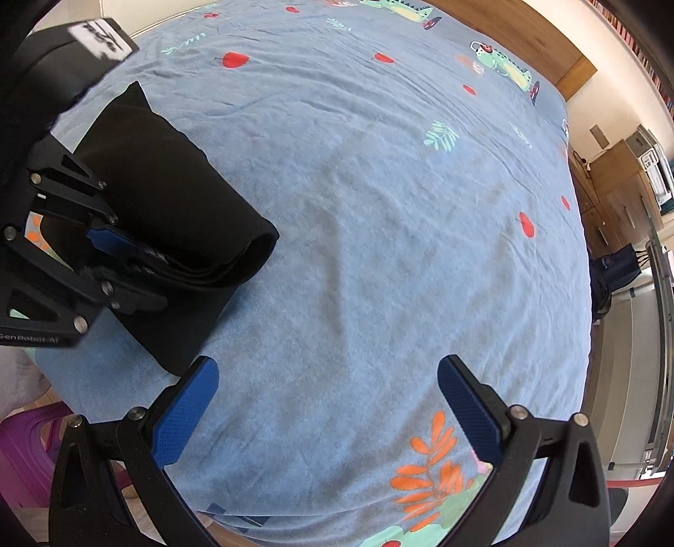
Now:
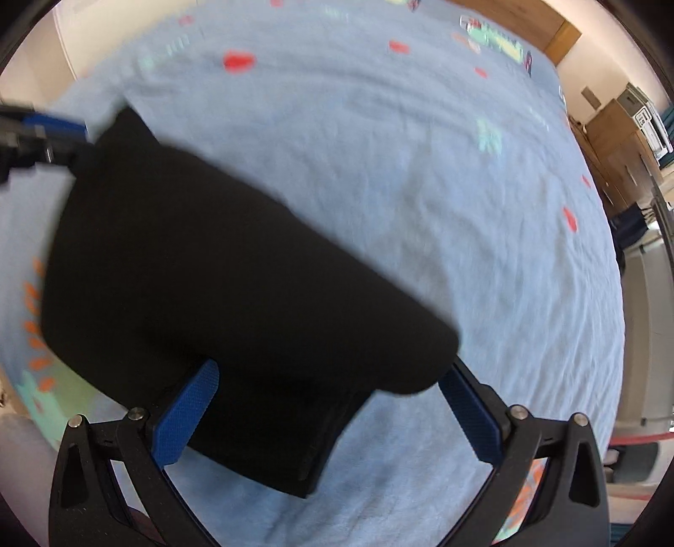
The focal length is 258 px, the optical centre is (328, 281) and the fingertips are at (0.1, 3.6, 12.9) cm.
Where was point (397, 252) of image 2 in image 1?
[300, 207]
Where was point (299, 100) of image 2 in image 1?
[268, 92]
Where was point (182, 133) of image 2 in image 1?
[174, 108]
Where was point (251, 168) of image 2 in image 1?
[212, 139]
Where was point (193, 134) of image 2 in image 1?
[181, 110]
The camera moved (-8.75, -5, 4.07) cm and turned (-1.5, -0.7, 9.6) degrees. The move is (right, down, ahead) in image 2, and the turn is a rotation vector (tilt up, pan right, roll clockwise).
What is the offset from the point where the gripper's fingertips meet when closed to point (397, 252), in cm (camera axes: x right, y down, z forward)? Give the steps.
Same point in image 1: (300, 207)
Lens distortion: small
Corrected for the turn = (300, 207) rotated by (1.5, 0.7, -9.6) degrees = (290, 205)
Disparity in x = 290 - 397 = -107 px
Pixels from centre = 290 - 328 = -38 px
Depth = (focal length · move right - pixels from centre · move ahead) / disparity = (258 · (-8.75) - (-38) · 4.07) / (-107) = (-2257.5 - (-154.66)) / (-107) = -2102.84 / (-107) = 19.7 cm
Right of the camera ≈ 5.4 cm
Down from the camera ≈ -2.3 cm
From the fingertips = (right, down, depth) - fingertips = (5.4, -2.3, 19.7) - (0.1, 3.6, 12.9) = (5.3, -5.9, 6.8) cm
Between the fingers? no
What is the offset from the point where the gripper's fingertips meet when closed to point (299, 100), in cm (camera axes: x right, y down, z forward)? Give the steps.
Same point in image 1: (268, 92)
Lens distortion: too large to triangulate
Depth ≈ 22.0 cm
Right of the camera ≈ -3.0 cm
Down from the camera ≈ -19.0 cm
From the fingertips = (right, down, depth) - fingertips = (-3.0, -19.0, 22.0) - (0.1, 3.6, 12.9) = (-3.1, -22.6, 9.1) cm
Between the fingers? no
